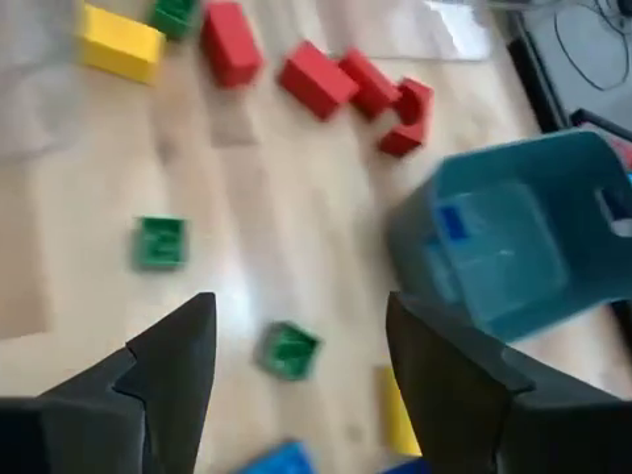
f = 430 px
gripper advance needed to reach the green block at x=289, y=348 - 0.16 m
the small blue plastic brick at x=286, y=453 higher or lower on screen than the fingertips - lower
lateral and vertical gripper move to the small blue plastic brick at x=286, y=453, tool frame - 0.01 m right and 0.17 m down
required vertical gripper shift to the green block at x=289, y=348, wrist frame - 0.12 m down
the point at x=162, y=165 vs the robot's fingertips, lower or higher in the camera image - higher
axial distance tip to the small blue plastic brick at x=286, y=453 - 0.11 m
